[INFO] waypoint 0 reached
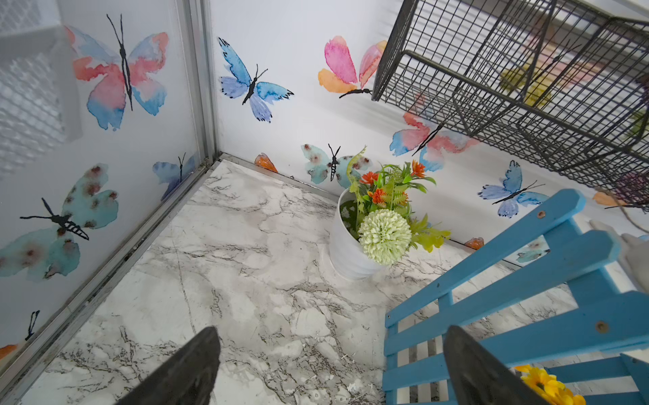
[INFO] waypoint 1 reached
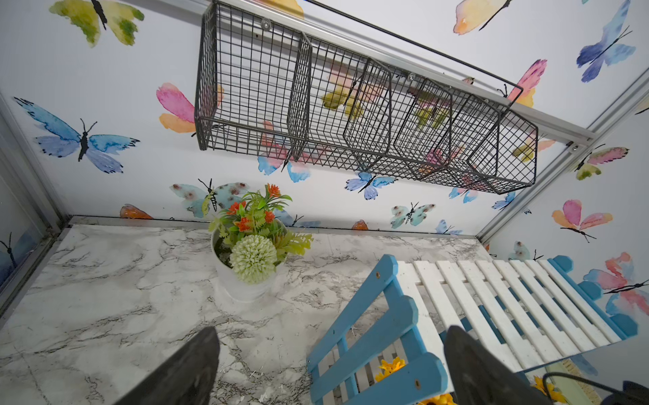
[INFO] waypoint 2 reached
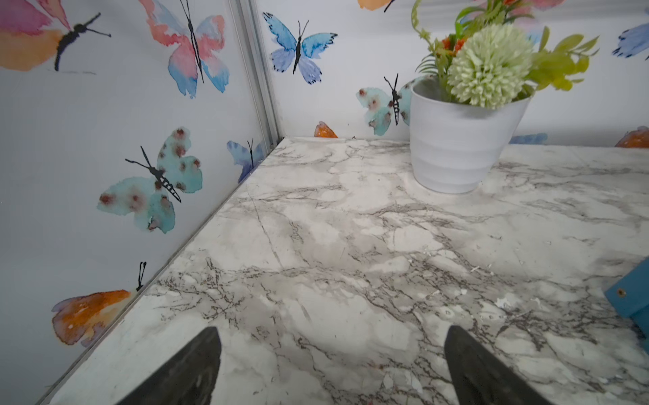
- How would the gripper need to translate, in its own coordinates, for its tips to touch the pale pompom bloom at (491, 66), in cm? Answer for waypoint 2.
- To touch the pale pompom bloom at (491, 66), the robot must shift its gripper 13.9 centimetres right, 10.0 centimetres up and 15.9 centimetres forward.
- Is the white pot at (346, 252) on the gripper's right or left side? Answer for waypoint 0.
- Compared with the jaws, the white pot at (346, 252) is off to the right.
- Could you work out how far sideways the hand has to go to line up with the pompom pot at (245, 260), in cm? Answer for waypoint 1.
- Centering the tool tip on the pompom pot at (245, 260) calls for a sideways translation of 11.1 centimetres left.
